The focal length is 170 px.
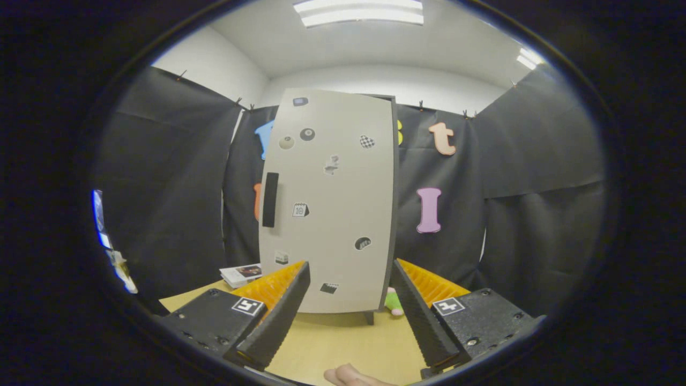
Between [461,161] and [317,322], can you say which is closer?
[317,322]

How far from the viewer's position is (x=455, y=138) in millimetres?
988

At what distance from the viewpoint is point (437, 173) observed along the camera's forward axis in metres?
0.998

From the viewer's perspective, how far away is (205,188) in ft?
2.641

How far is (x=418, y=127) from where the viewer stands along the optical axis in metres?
1.064

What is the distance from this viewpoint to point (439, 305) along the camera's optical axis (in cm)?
6.4

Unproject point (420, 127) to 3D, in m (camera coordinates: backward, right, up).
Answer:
(-1.057, 0.517, 0.551)

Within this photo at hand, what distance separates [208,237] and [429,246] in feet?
4.647

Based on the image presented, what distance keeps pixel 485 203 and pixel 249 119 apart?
6.123 ft

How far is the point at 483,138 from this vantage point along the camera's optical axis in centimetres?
85.9

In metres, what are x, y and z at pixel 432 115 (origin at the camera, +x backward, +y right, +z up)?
(-1.047, 0.635, 0.684)

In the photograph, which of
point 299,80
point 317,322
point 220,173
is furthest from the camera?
point 299,80

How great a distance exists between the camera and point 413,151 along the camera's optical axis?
3.414 ft

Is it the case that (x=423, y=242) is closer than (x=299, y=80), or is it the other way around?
(x=423, y=242)

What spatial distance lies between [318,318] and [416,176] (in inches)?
40.43

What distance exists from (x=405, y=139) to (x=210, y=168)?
4.317 feet

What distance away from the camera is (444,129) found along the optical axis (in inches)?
39.69
